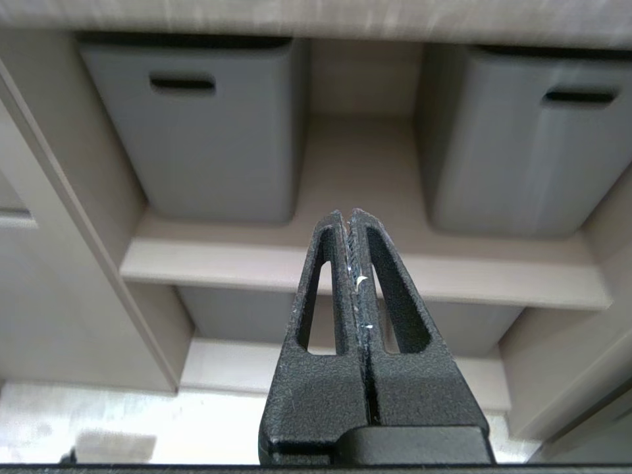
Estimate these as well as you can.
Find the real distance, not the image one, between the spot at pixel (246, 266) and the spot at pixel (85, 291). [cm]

23.8 cm

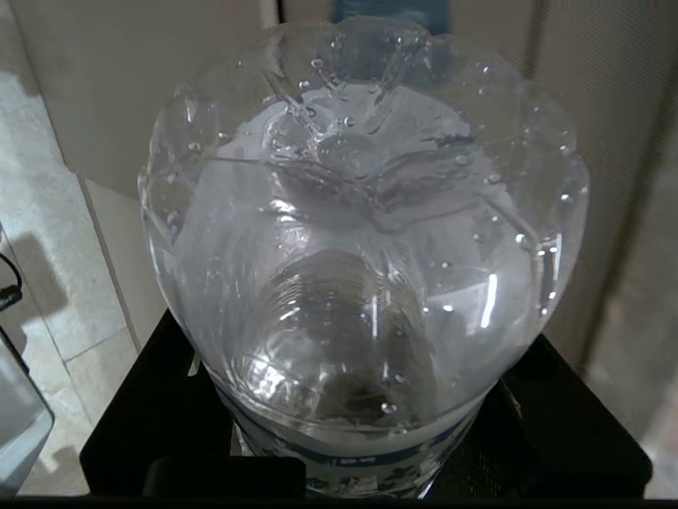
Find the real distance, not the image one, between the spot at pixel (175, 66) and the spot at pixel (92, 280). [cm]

56.3 cm

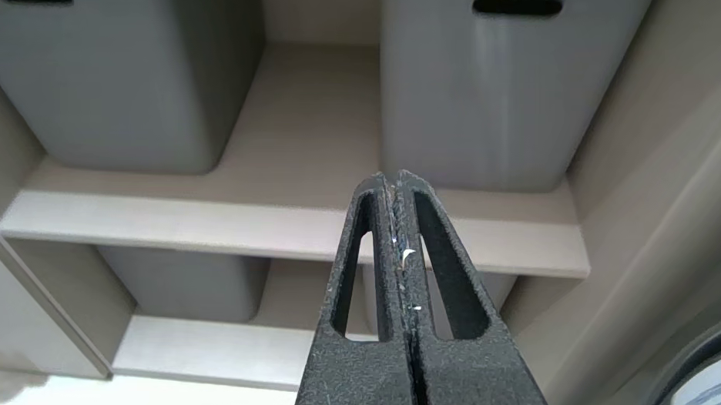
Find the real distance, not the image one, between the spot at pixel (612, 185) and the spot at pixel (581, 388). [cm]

29.4 cm

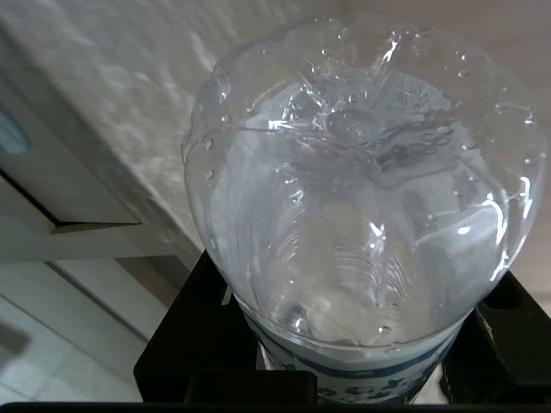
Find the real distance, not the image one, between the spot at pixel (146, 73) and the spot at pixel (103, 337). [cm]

96.0 cm

